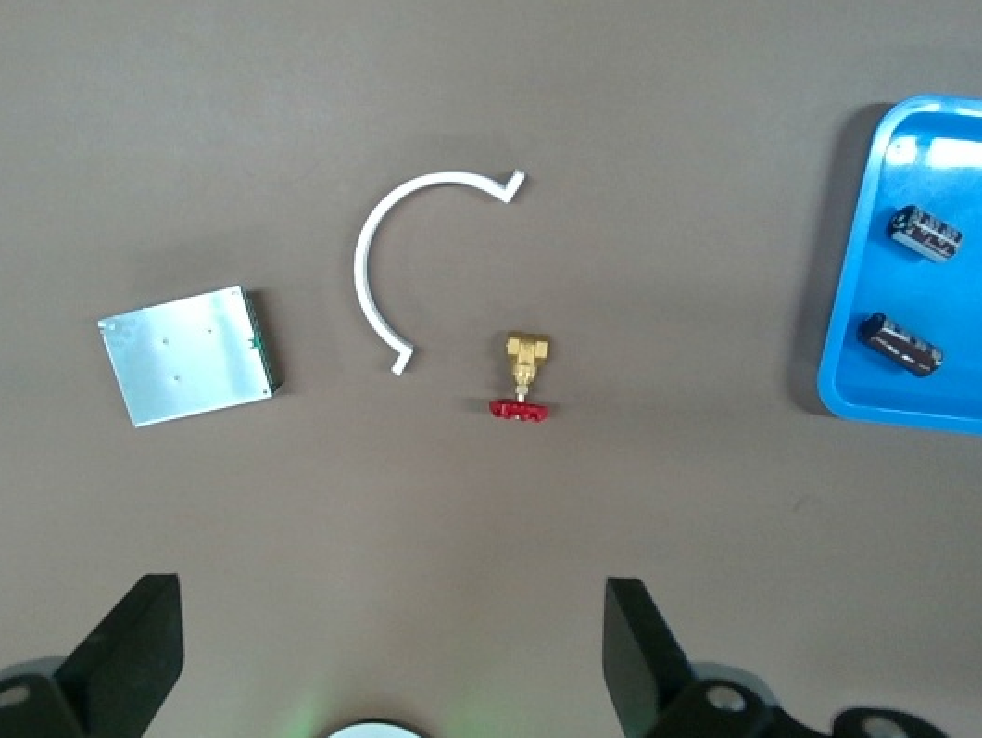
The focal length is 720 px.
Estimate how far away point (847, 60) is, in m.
0.572
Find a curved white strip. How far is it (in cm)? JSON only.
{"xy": [451, 178], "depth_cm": 59.4}
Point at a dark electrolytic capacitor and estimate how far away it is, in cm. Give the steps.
Location: (919, 356)
Opposite edges: (864, 323), (937, 368)
Size in the image = sqrt((937 - 864)^2 + (368 - 323)^2) = 86 px
Physical size: about 6.8 cm
Depth = focal length * physical size / size in the image = 720 * 6.8 / 86 = 56.9 cm
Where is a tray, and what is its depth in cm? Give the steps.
Location: (947, 156)
Opposite edges: (921, 97), (921, 425)
Size in the image = 425 - 97 = 328 px
Physical size: about 26.6 cm
Depth = focal length * physical size / size in the image = 720 * 26.6 / 328 = 58.4 cm
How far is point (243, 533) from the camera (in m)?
0.685
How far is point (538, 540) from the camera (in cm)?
67.3
